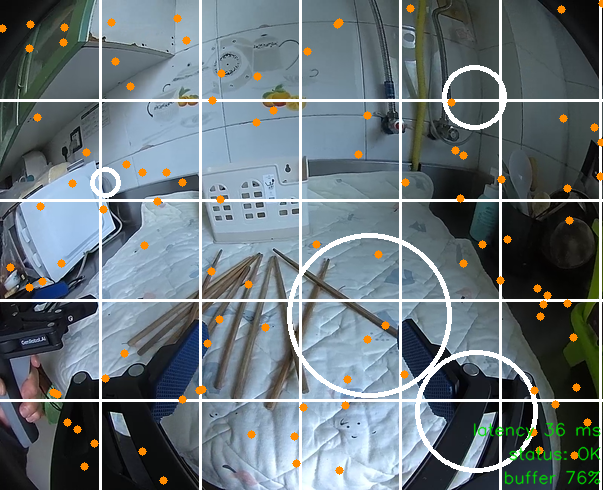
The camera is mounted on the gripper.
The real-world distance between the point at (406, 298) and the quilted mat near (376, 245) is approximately 5.4 inches.
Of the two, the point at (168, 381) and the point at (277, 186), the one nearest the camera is the point at (168, 381).
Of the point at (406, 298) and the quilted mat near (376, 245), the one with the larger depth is the quilted mat near (376, 245).
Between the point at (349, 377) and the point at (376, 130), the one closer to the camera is the point at (349, 377).
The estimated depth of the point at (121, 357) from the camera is 8.4 inches.
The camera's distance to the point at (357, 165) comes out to 19.5 inches.
